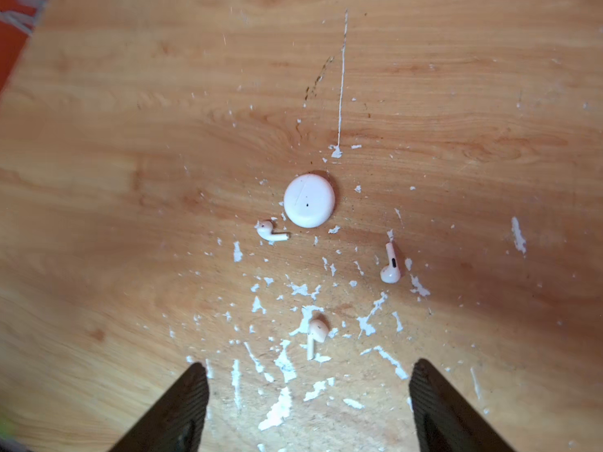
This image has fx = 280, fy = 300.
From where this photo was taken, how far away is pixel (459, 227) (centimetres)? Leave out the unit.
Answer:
23.7
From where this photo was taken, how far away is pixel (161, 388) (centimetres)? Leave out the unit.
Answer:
27.6
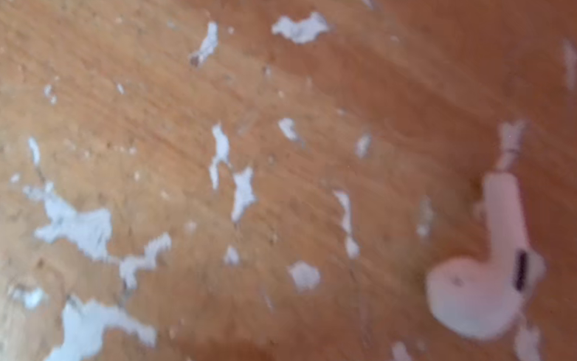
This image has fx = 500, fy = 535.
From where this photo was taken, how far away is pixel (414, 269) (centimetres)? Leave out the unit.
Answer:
11.9
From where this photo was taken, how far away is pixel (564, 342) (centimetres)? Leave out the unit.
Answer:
13.0
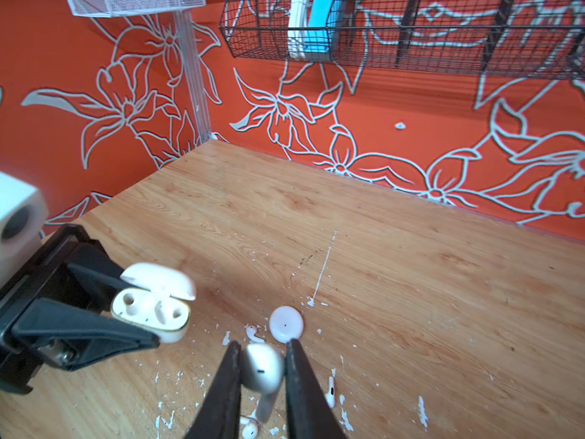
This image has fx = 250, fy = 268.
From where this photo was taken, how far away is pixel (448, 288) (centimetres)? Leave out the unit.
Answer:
43.8
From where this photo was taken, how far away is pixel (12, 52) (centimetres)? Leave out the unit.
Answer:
39.5
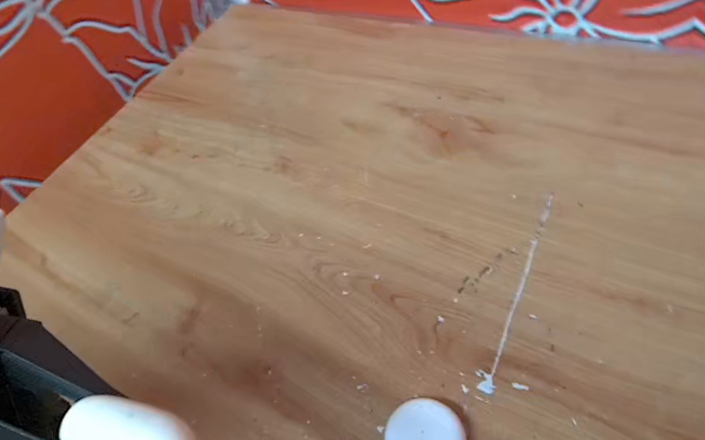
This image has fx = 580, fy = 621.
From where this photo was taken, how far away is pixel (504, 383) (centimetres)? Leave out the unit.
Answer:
38.9
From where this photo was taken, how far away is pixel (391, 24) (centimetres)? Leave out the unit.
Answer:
71.4
